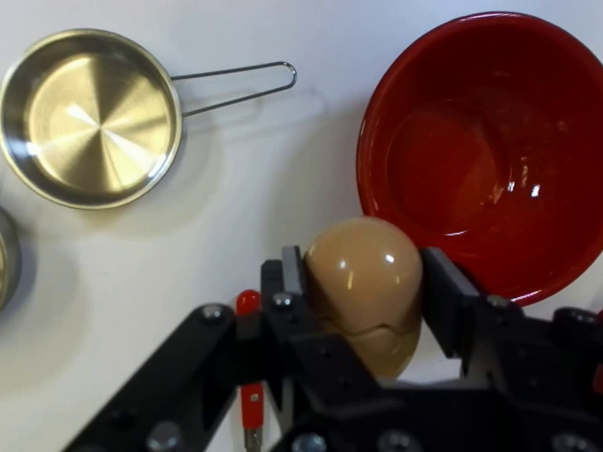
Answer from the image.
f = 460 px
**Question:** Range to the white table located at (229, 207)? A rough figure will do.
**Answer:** 29 cm.

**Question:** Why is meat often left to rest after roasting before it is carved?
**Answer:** Resting lets the juices settle back into the meat, so less runs out when it is cut.

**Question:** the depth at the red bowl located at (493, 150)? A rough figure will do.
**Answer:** 31 cm.

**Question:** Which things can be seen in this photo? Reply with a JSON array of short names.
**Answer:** ["metal pan with a wire handle", "bowl", "brown egg-like object", "black gripper", "red-handled utensil", "partly visible metal container", "white surface"]

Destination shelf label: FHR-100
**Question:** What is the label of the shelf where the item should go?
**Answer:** The destination shelf label is FHR-100.

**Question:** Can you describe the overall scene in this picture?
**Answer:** A black gripper holds a smooth, tan, egg-like object with a crack line across it, above a white surface. A shiny red bowl sits at the upper right and a small metal pan with a wire handle is at the upper left. Part of a red-handled utensil shows beneath the gripper.

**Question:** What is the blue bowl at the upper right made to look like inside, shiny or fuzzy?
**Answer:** Shiny, but the bowl is red.

